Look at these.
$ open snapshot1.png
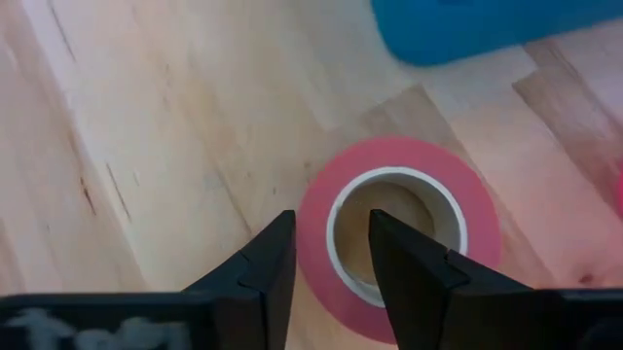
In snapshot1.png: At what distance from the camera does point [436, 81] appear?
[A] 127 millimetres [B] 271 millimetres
A
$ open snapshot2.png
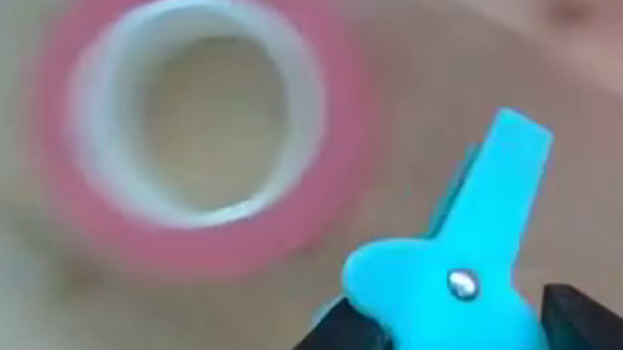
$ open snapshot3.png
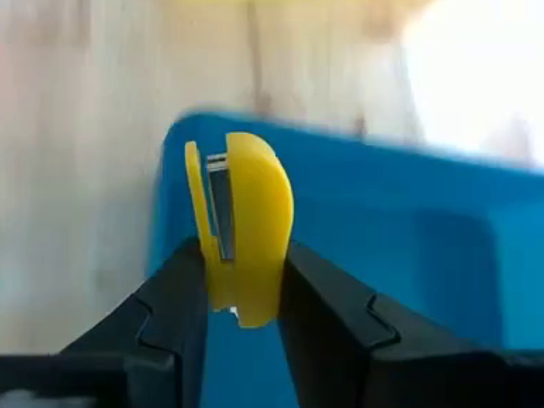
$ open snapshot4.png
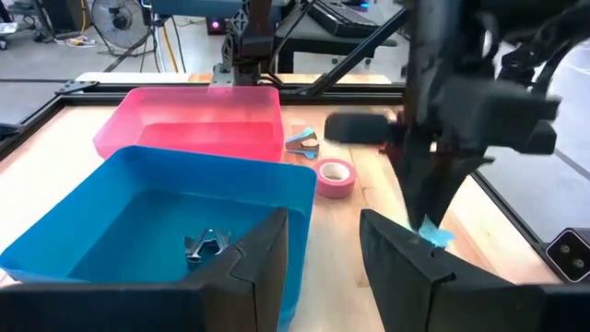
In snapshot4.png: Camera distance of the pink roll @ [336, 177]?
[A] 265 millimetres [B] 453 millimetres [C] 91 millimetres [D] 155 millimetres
B
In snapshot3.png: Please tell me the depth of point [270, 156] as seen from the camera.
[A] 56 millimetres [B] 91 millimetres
B
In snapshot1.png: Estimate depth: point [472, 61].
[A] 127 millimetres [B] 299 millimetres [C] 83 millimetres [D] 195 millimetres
A
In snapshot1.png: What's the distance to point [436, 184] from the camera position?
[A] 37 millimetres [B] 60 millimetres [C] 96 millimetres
C
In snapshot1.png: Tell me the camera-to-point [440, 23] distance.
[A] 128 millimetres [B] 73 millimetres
A
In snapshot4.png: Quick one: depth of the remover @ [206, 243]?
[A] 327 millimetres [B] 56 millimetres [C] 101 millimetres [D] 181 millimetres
A
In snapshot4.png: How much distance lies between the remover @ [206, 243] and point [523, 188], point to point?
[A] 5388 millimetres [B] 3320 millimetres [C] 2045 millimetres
C
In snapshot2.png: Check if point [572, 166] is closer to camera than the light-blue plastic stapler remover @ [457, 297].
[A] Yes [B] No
B
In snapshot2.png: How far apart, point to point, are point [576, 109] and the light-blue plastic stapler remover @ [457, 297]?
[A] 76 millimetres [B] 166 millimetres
A
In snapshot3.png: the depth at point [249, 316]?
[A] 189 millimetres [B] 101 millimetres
B
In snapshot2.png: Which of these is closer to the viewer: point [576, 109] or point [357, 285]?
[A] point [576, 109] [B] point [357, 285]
B
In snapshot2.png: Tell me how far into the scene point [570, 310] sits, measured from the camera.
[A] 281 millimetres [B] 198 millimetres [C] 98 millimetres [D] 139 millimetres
C
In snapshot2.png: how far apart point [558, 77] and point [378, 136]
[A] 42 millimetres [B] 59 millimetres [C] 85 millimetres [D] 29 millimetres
A
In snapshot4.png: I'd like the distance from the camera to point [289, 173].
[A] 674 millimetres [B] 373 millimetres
B
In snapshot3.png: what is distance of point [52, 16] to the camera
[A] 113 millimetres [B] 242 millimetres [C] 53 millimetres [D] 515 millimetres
B
